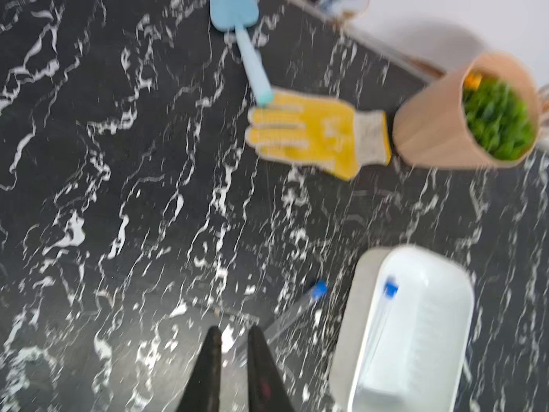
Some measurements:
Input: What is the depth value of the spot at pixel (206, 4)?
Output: It's 0.354 meters away.
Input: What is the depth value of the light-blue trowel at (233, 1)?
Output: It's 0.351 meters away.
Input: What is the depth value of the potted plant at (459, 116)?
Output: It's 0.346 meters away.
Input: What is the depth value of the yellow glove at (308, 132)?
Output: It's 0.394 meters away.
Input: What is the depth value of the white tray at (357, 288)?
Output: It's 0.412 meters away.
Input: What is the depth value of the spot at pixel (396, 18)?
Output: It's 0.430 meters away.
